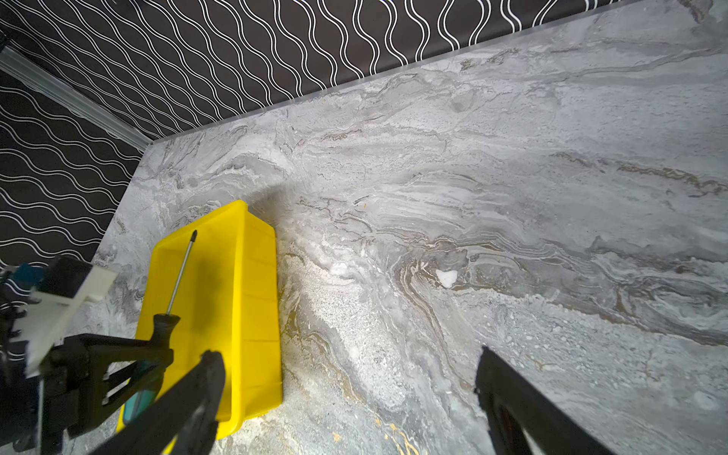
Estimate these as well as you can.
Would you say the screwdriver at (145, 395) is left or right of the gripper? Looks like left.
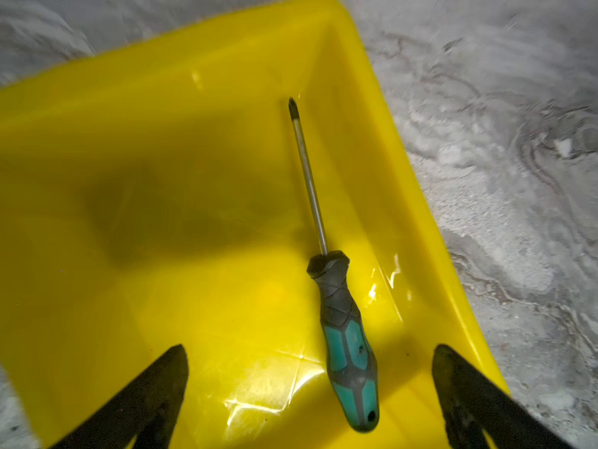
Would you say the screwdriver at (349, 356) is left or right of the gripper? Looks like right.
